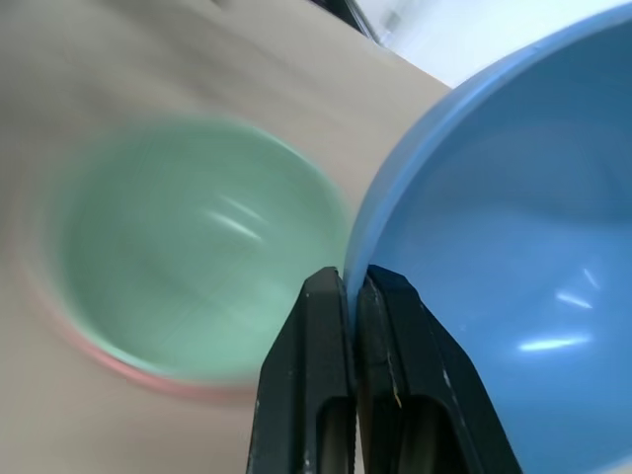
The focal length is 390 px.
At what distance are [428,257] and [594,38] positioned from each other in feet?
0.213

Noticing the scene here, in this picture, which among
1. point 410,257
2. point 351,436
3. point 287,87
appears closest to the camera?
point 351,436

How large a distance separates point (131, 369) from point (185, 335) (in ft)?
0.107

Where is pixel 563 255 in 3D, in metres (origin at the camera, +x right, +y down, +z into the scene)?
(0.088, 0.007, 0.134)

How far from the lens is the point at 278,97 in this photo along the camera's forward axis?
0.380m

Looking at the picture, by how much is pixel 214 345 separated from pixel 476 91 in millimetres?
182

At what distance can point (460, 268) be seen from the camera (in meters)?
0.124

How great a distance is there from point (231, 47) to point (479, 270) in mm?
363

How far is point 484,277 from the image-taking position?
12.9cm

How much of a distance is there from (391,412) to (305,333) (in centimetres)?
1.9

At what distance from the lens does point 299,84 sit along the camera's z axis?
41.4cm

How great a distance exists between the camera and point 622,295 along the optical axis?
136 mm

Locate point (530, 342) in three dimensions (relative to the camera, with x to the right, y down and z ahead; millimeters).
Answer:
(80, 38, 139)

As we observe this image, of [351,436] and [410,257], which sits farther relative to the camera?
[410,257]

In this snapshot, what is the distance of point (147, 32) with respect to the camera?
0.353 m

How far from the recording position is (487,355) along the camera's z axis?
136mm

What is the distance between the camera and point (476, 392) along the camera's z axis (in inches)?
2.39

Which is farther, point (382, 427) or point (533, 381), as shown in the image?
point (533, 381)

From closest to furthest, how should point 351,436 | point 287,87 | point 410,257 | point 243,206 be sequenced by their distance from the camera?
1. point 351,436
2. point 410,257
3. point 243,206
4. point 287,87

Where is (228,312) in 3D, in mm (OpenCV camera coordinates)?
(-47, 44, 225)

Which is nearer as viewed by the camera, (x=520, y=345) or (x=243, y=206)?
(x=520, y=345)

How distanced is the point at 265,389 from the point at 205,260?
183 millimetres

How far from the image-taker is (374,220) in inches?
2.99
